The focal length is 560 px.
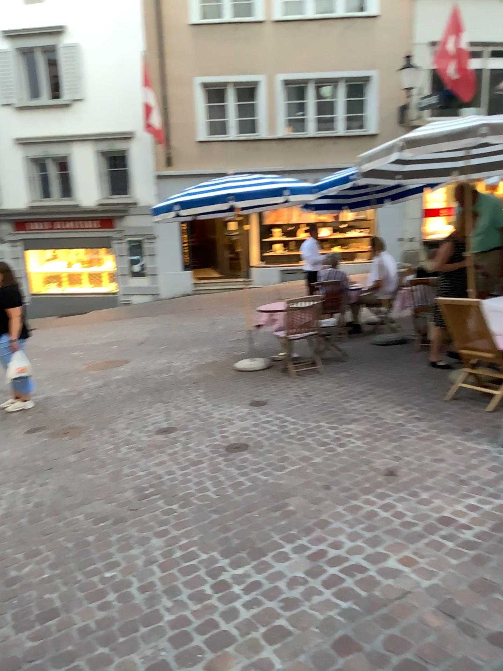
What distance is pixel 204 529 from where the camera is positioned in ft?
9.85

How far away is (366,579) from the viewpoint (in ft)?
7.81

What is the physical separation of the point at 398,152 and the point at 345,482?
107 inches

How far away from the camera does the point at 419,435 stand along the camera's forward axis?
4.04m

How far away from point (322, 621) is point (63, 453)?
2.94m

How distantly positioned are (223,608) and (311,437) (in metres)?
2.01

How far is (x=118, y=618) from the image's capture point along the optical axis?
233 cm

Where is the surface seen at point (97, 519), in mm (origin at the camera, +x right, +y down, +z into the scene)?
(-899, 1117, 3273)

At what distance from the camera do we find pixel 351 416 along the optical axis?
460 centimetres

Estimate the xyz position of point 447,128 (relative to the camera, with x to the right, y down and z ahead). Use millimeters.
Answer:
(1509, -1525, 4270)

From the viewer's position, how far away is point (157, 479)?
3744 millimetres

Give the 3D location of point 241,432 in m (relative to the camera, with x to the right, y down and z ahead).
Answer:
(-0.08, 0.84, 4.51)

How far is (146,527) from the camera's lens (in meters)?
3.10

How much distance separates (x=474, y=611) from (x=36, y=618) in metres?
1.79

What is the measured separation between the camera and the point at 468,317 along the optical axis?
4.57 meters

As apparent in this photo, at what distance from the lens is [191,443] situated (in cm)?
439

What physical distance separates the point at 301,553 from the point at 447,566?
0.66 metres
